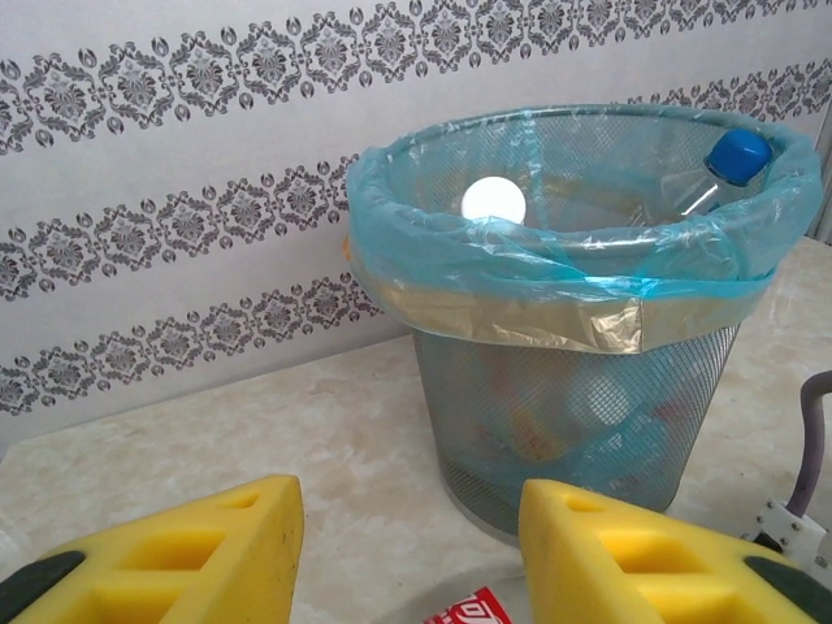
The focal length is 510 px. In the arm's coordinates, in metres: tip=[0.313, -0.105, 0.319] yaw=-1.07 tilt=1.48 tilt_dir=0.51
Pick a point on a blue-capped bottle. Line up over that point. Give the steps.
Blue-capped bottle: at (741, 155)
Where the gripper would land: below the picture
Error right in the picture ≈ 0.199 m
Error up in the picture ≈ 0.250 m
Picture right, in the arm's axes = (cos(yaw), sin(yaw)) = (cos(-1.07), sin(-1.07)) = (0.480, -0.877)
Picture up, in the arm's axes = (-sin(yaw), cos(yaw)) = (0.877, 0.480)
Move = error right × picture right + error up × picture up = 0.199 × (0.480, -0.877) + 0.250 × (0.877, 0.480) = (0.315, -0.055) m
Goal = tip + move = (0.313, -0.105) + (0.315, -0.055) = (0.628, -0.160) m
Length of the move = √(0.315² + (-0.055)²) = 0.320 m
Lined up to begin with (within 0.02 m)? 0.320 ≥ 0.02, so no
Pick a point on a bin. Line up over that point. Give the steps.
Bin: at (573, 330)
Where the gripper would land: below the picture
Error right in the picture ≈ 0.070 m
Error up in the picture ≈ 0.136 m
Picture right, in the arm's axes = (cos(yaw), sin(yaw)) = (cos(-1.07), sin(-1.07)) = (0.480, -0.877)
Picture up, in the arm's axes = (-sin(yaw), cos(yaw)) = (0.877, 0.480)
Move = error right × picture right + error up × picture up = 0.070 × (0.480, -0.877) + 0.136 × (0.877, 0.480) = (0.153, 0.004) m
Goal = tip + move = (0.313, -0.105) + (0.153, 0.004) = (0.466, -0.101) m
Length of the move = √(0.153² + 0.004²) = 0.153 m
Lined up to begin with (within 0.02 m)? 0.153 ≥ 0.02, so no
